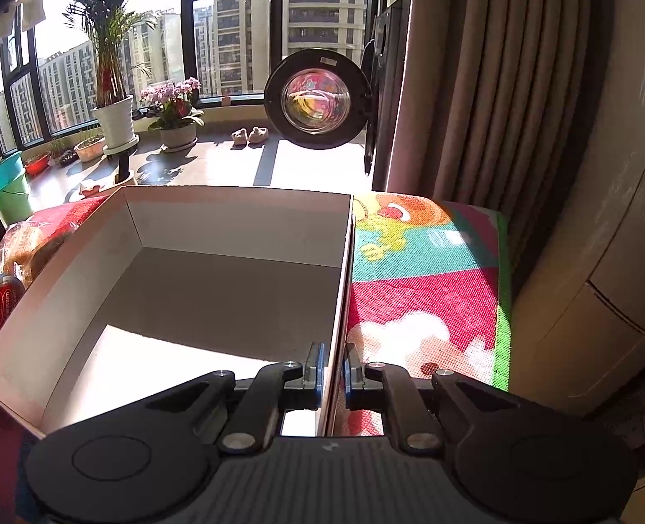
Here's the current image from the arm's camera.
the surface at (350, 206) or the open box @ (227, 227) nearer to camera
The surface at (350, 206)

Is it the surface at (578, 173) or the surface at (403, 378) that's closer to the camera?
The surface at (403, 378)

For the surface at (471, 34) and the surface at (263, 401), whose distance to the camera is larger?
The surface at (471, 34)

